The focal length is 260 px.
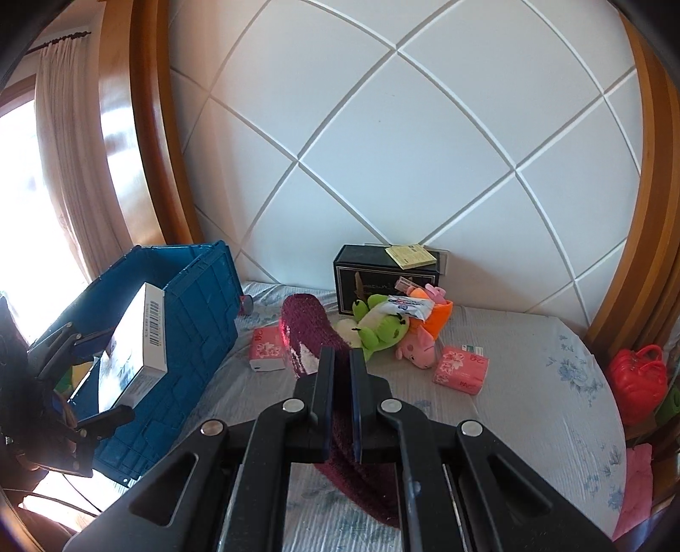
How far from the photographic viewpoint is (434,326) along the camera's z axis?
56.4cm

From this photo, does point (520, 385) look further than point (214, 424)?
Yes

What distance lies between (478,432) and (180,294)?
0.53 m

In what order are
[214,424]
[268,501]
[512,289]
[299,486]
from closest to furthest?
[268,501] → [214,424] → [299,486] → [512,289]

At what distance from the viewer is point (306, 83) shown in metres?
0.57

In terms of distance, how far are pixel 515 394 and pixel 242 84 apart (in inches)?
44.88

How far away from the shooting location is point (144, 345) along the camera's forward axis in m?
0.12

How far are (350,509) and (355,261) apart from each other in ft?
1.93

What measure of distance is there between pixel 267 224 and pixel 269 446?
0.86 meters

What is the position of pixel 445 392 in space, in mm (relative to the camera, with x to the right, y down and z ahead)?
(246, 268, 528)

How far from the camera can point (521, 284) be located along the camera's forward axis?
0.68 m

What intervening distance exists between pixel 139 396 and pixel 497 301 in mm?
900

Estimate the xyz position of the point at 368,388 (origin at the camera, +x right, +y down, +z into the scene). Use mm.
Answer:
(11, 42, 91)

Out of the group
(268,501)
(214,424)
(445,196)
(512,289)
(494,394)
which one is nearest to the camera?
(268,501)

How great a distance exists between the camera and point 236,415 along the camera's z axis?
51.8 centimetres

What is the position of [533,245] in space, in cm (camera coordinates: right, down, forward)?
(56.5, -9.7, 60.9)

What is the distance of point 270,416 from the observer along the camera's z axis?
7.3 centimetres

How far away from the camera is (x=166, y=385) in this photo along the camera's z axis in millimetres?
390

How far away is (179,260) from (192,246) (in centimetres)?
8.4

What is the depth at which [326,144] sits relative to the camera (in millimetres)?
657

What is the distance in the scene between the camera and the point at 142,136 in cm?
64.0

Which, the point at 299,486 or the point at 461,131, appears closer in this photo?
the point at 299,486

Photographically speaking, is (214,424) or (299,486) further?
(299,486)
